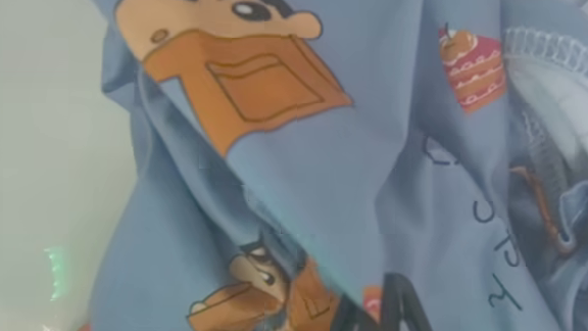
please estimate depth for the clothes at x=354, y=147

approximately 9.9 cm

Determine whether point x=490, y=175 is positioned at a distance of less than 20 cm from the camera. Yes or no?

yes

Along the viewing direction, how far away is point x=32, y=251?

approximately 20.3 cm

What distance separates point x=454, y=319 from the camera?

approximately 11.2 cm

